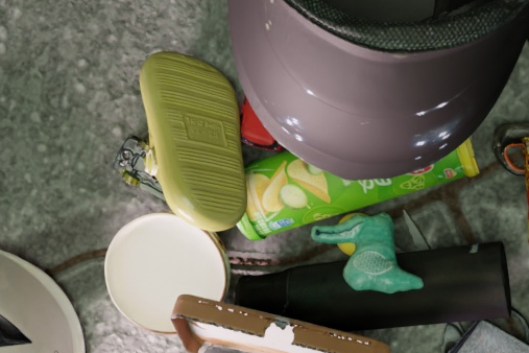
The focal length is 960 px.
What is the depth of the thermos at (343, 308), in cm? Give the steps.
Edge pixels: (231, 301), (509, 275)
Physical size across the view ≈ 24.8 cm
Size in pixels = √((509 - 231)² + (301 - 275)²) = 279 px
Depth = focal length · physical size / size in pixels = 960 · 24.8 / 279 = 85.3 cm
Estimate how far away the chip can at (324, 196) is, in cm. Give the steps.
Edge pixels: (235, 225), (475, 154)
Physical size across the view ≈ 22.0 cm
Size in pixels = √((475 - 235)² + (225 - 154)²) = 250 px
Depth = focal length · physical size / size in pixels = 960 · 22.0 / 250 = 84.5 cm
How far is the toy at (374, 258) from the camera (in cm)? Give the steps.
Edge pixels: (312, 228), (422, 287)
Physical size across the view ≈ 10.7 cm
Size in pixels = √((422 - 312)² + (287 - 228)²) = 125 px
Depth = focal length · physical size / size in pixels = 960 · 10.7 / 125 = 82.2 cm
